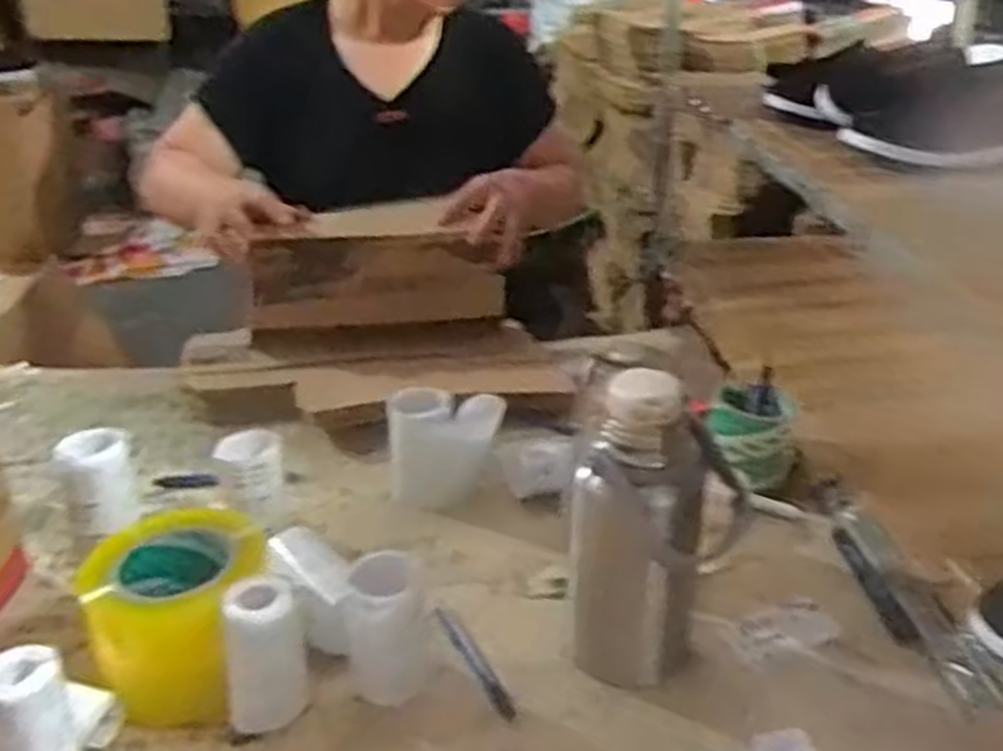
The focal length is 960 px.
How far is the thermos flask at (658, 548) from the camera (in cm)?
69.7
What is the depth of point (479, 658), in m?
0.70
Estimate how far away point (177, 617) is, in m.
0.63
